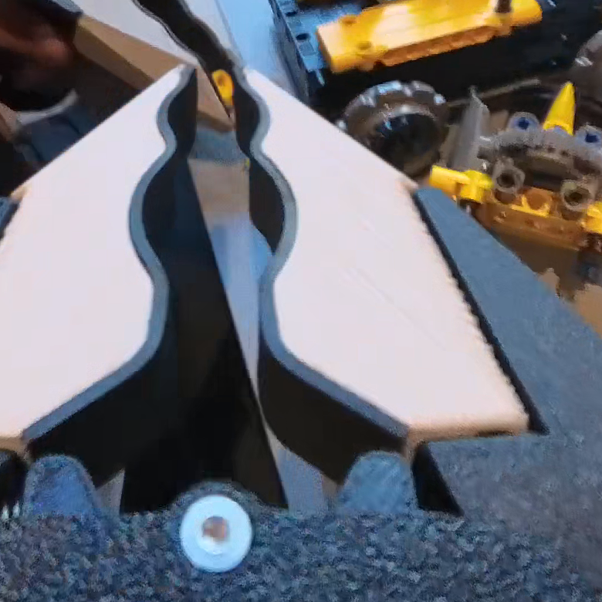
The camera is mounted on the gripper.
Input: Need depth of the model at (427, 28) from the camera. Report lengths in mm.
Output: It's 202 mm away.
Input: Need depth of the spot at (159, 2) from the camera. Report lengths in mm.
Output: It's 216 mm away.
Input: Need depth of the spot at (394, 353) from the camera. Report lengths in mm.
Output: It's 78 mm away.
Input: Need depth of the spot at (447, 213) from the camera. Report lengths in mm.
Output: It's 96 mm away.
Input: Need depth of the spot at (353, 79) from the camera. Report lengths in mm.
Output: It's 209 mm away.
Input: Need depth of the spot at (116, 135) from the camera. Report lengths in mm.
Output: It's 103 mm away.
